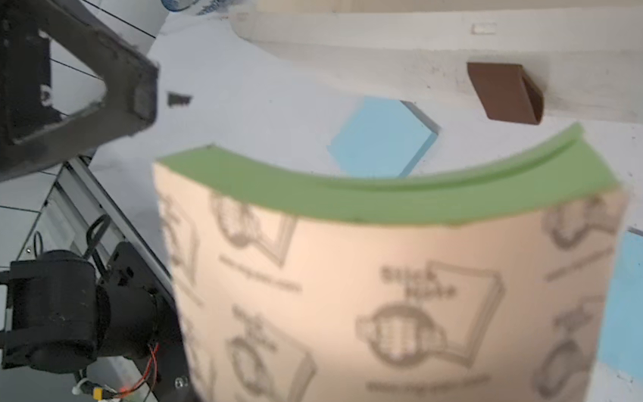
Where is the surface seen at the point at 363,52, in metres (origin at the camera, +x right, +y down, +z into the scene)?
(0.017, -0.056, 0.199)

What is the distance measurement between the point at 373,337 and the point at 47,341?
47.2 centimetres

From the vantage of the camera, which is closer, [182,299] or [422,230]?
[422,230]

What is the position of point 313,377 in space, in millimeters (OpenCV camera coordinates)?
(-1, 21, 70)

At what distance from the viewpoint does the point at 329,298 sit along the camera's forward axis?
6.5cm

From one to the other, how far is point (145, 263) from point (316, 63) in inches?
16.57

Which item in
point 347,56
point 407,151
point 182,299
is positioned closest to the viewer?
point 182,299

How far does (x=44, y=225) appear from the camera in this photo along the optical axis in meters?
0.759

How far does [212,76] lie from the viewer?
0.610m

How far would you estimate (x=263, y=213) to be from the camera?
65 millimetres

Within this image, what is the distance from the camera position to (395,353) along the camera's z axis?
6.5cm

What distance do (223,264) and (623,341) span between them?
0.318m

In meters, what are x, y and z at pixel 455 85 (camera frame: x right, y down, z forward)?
(0.058, -0.046, 0.209)

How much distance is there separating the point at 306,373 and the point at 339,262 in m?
0.017

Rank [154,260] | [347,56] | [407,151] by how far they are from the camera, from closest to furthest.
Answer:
[347,56] → [407,151] → [154,260]

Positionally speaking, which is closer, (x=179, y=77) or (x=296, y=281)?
(x=296, y=281)

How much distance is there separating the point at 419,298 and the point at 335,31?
0.524 feet

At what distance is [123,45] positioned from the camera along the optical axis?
5.69 inches

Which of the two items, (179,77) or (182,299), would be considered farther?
(179,77)

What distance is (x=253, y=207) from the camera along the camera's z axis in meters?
0.066

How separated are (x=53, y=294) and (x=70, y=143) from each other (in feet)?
1.173

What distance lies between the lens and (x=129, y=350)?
54.6cm

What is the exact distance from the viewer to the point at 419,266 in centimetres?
6.1
